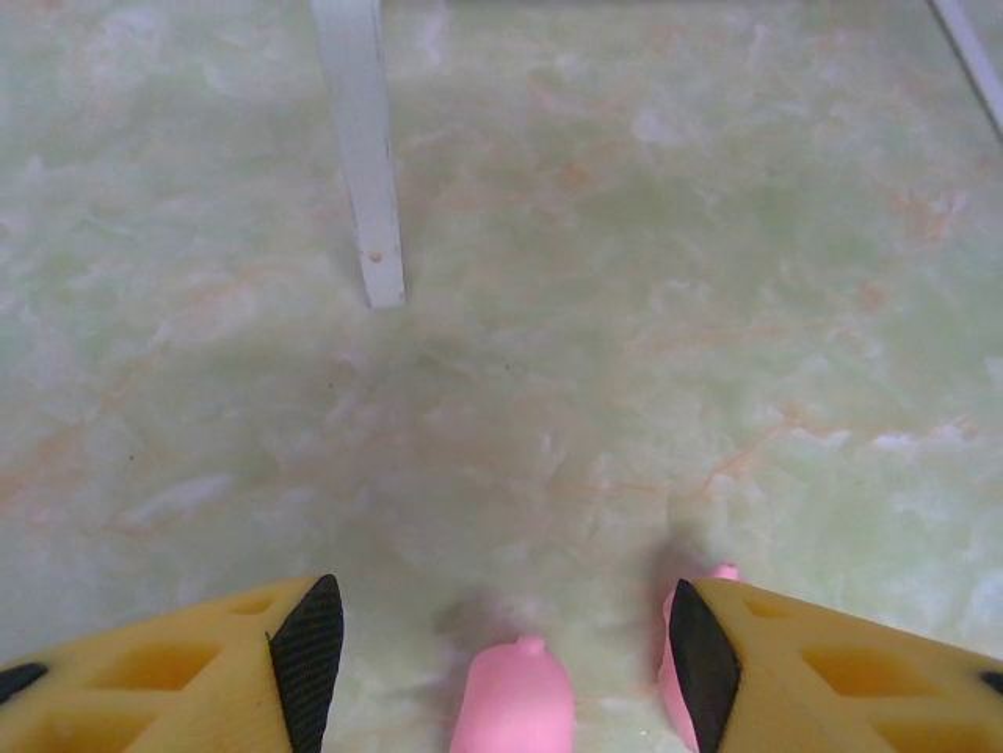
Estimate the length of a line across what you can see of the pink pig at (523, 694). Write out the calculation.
True size ~ 2.8 cm
Opposite edges: (464, 694), (572, 694)
Apparent size = 572 - 464 = 108 px
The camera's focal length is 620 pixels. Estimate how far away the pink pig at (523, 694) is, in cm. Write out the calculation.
Depth = focal length * true size / apparent size = 620 * 2.8 / 108 = 16.1 cm
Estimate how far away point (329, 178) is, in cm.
22.3
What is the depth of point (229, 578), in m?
0.174
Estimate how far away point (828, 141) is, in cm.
26.0
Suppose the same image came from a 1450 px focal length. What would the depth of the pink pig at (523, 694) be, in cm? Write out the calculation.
Depth = focal length * true size / apparent size = 1450 * 2.8 / 108 = 37.6 cm
